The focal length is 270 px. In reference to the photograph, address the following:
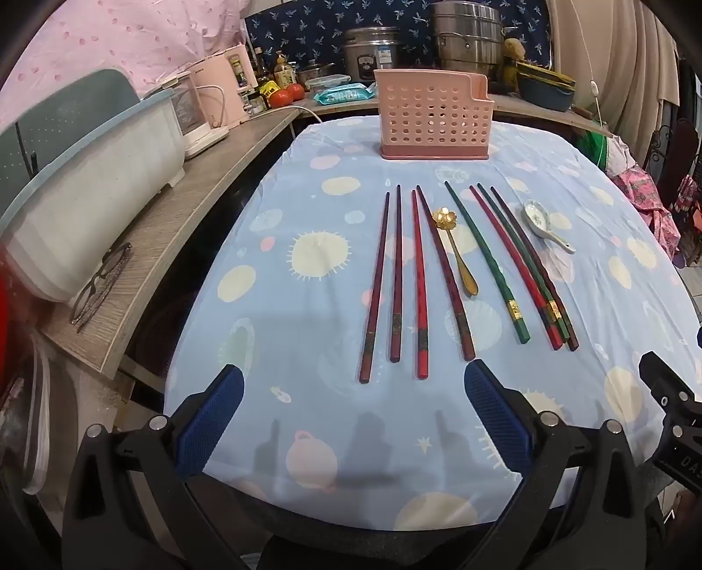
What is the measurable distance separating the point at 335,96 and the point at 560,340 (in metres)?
0.813

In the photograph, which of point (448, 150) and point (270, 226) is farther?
point (448, 150)

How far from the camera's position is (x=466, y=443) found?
142 mm

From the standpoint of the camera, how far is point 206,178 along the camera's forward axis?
0.374 metres

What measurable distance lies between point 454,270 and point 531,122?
0.772 m

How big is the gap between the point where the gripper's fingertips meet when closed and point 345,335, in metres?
0.081

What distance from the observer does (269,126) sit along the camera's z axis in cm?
51.9

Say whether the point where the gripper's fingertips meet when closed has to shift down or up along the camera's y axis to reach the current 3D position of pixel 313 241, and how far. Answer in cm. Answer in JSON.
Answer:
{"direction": "up", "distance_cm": 8.1}

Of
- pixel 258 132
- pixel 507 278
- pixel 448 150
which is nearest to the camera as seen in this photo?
pixel 507 278

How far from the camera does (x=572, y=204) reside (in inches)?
11.02

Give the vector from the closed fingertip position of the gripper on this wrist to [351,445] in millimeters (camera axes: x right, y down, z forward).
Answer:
(0, 70, 23)

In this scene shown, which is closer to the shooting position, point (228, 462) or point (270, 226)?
point (228, 462)

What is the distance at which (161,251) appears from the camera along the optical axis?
0.252 metres

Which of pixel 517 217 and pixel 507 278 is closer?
pixel 507 278

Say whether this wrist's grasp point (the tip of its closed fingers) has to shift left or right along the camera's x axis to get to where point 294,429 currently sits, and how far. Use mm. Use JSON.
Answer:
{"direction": "left", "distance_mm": 39}

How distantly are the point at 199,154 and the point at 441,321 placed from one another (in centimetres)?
61.7

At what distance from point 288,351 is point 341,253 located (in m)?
0.112

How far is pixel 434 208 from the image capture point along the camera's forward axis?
299 millimetres

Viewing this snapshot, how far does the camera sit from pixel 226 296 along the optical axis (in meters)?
0.256

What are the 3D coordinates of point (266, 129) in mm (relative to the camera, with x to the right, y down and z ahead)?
(-187, -340, 500)

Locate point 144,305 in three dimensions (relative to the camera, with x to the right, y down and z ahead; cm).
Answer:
(-21.6, 2.2, 22.0)

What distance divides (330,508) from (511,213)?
340 millimetres

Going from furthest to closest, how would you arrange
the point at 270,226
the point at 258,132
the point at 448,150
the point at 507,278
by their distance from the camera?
the point at 258,132, the point at 448,150, the point at 270,226, the point at 507,278

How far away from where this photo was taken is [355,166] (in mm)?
388

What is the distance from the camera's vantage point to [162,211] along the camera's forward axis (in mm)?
326

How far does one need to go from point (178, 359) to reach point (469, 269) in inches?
11.54

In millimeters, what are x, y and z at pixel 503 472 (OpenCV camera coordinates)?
(97, 121, 121)
